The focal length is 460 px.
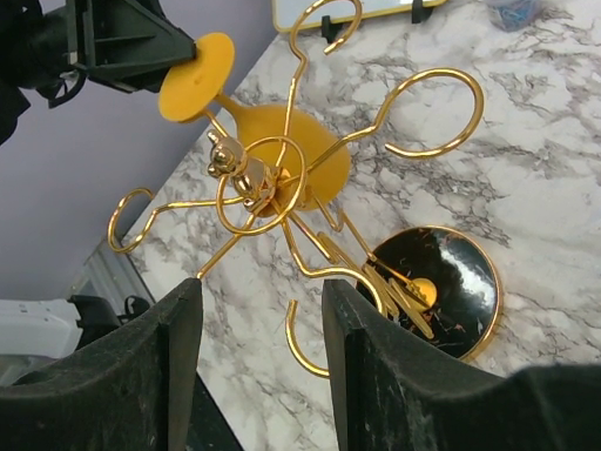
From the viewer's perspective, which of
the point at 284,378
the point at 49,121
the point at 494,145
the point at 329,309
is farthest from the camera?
the point at 49,121

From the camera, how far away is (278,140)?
0.285 meters

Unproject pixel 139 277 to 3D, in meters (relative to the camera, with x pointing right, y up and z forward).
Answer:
(-0.277, -0.089, 0.781)

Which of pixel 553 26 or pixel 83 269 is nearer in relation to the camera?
pixel 553 26

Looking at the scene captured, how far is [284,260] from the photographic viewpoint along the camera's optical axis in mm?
621

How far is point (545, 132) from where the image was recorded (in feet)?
1.624

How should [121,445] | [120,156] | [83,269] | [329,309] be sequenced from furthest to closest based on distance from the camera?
[83,269] > [120,156] > [329,309] > [121,445]

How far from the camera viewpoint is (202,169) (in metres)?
0.789

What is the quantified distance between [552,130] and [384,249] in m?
0.214

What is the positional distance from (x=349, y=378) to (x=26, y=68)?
40.4 centimetres

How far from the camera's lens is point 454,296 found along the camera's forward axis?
0.463 meters

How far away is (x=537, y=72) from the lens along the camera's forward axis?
0.525m

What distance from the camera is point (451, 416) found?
4.7 centimetres

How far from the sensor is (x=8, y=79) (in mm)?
383

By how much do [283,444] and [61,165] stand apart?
56.4cm

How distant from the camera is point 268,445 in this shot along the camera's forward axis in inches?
21.04

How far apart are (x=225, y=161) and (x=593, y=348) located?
14.17 inches

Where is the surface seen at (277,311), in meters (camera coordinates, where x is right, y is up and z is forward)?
(-0.030, -0.111, 0.597)

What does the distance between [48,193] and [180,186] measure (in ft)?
0.719

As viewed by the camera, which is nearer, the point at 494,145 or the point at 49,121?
the point at 494,145

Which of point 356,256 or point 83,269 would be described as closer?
point 356,256

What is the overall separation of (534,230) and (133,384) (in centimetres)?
46.8

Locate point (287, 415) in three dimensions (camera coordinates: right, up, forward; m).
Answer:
(-0.016, -0.221, 0.536)
